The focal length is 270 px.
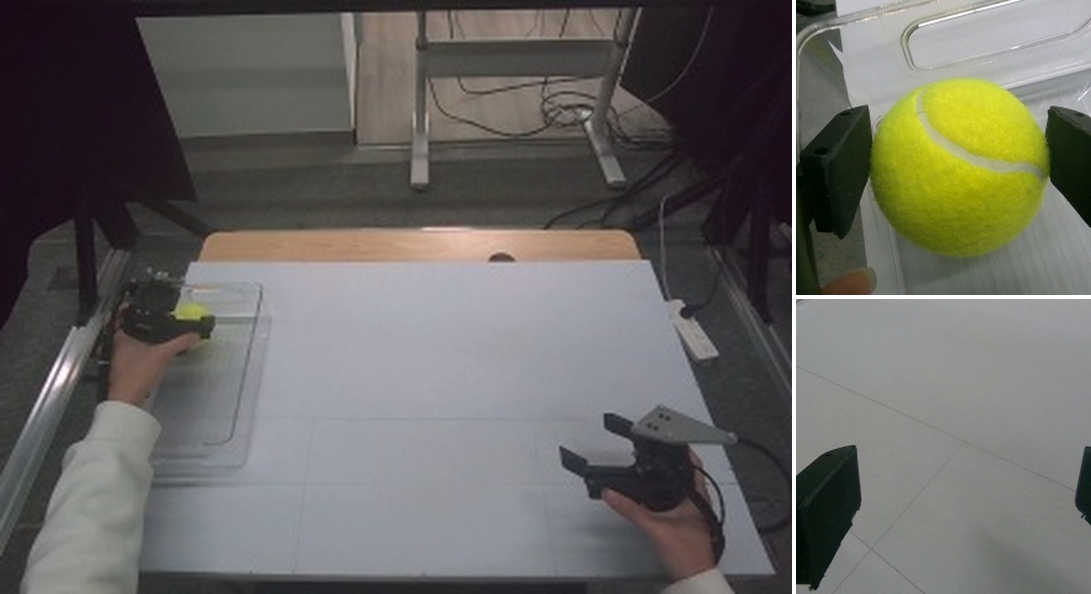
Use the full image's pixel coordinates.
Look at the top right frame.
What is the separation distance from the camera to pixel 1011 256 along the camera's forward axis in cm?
12.7

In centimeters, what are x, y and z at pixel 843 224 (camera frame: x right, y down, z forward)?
(-2.9, 2.2, 7.7)

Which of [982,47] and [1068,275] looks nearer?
[1068,275]

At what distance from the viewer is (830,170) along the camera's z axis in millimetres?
70

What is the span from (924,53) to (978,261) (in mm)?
127

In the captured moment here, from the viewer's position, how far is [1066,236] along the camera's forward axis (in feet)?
0.421

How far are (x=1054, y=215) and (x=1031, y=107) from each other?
0.061 meters

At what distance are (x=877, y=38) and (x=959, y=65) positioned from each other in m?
0.059

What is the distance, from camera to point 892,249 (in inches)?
5.26

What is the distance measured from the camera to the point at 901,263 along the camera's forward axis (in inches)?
5.16

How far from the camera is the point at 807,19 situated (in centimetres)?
110.2

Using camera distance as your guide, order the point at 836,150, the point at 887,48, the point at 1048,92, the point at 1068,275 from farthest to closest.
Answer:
the point at 887,48, the point at 1048,92, the point at 1068,275, the point at 836,150

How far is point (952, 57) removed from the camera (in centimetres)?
16.9

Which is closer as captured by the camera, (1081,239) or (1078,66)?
(1081,239)

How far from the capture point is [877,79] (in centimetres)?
16.8

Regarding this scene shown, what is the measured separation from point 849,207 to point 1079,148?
0.074 m

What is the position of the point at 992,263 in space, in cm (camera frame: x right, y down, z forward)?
(2.3, 5.5, 12.6)
